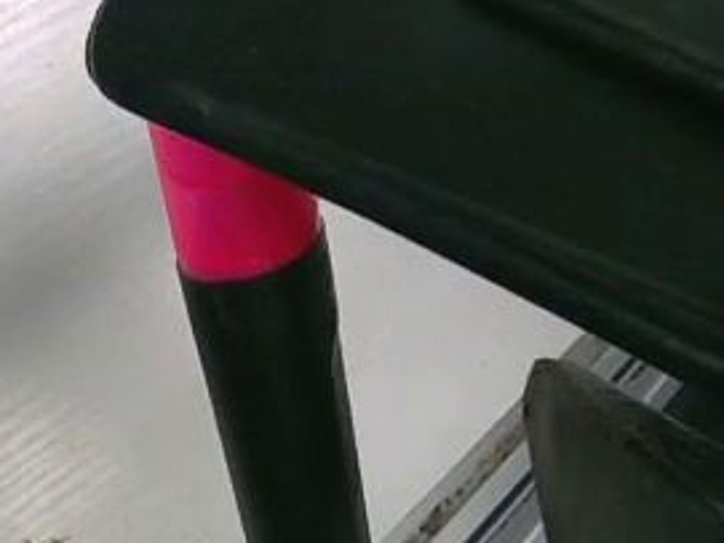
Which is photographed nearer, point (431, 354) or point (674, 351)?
point (674, 351)

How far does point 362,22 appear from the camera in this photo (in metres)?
0.096

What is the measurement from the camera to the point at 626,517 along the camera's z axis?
0.109 metres

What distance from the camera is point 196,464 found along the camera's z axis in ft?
0.974

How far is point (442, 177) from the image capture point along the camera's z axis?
98mm

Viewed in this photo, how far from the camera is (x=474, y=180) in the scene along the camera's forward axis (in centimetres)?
9.7

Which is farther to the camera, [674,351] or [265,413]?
[265,413]

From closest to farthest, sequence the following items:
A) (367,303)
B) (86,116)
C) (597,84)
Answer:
(597,84) → (86,116) → (367,303)

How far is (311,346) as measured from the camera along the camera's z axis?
4.69 inches

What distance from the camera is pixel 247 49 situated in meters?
0.097

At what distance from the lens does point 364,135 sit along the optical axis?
9.8cm

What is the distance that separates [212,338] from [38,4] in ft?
0.636

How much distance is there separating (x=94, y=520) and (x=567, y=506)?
179mm

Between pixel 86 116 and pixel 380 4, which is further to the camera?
pixel 86 116

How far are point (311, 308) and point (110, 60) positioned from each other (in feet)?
0.121

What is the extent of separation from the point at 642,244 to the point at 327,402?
0.043m

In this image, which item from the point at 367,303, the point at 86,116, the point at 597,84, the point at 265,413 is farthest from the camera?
the point at 367,303

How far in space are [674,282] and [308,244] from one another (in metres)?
0.040

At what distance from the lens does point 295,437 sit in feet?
0.394

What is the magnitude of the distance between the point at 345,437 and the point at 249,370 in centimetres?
1.6

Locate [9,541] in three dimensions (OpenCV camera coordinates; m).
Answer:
(-0.091, 0.069, 0.262)

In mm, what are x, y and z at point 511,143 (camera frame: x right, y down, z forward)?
(13, -12, 96)

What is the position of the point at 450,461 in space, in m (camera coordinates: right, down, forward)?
(0.029, 0.064, 0.355)
